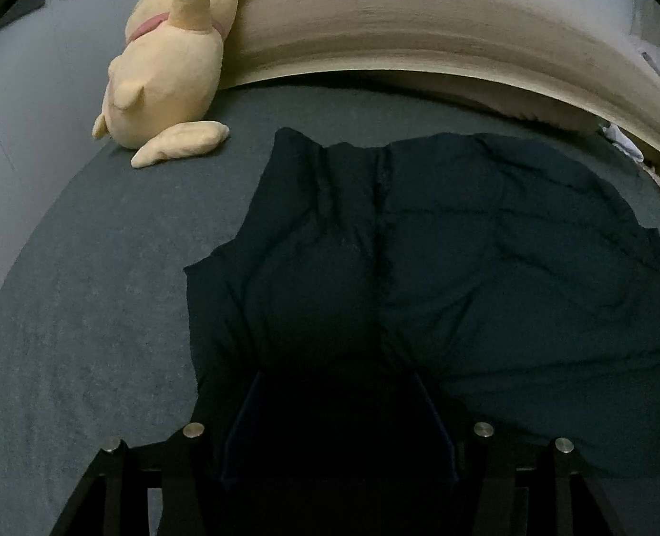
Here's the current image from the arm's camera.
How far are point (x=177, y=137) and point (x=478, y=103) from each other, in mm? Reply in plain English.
In the real scene, point (x=177, y=137) and point (x=478, y=103) are separated by 518 millimeters, point to point.
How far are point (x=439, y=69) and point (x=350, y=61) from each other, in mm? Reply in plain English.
In the real scene, point (x=439, y=69) and point (x=350, y=61) are separated by 142 millimeters, point to point.
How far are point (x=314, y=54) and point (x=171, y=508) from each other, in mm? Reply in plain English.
In the real scene, point (x=314, y=54) and point (x=171, y=508) are separated by 538 millimeters, point to point.
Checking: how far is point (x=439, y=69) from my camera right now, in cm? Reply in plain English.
The camera is separated from point (x=439, y=69) by 37.0 centimeters.
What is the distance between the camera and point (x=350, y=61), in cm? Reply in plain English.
Looking through the camera, point (x=350, y=61) is about 39.0 centimeters away.
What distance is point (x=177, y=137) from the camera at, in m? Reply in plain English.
Looking through the camera, point (x=177, y=137) is about 0.295 meters away.
